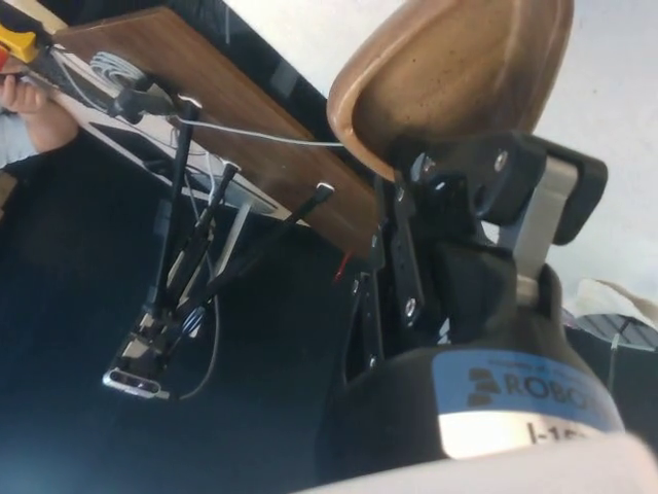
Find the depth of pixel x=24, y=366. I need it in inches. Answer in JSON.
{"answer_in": 95}

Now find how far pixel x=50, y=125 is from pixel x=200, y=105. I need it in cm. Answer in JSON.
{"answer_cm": 73}

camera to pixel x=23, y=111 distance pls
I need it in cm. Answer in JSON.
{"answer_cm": 130}

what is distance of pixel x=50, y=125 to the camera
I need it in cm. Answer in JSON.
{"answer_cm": 151}

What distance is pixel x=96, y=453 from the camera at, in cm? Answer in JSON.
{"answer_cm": 190}

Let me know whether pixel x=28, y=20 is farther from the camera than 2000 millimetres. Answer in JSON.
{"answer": false}

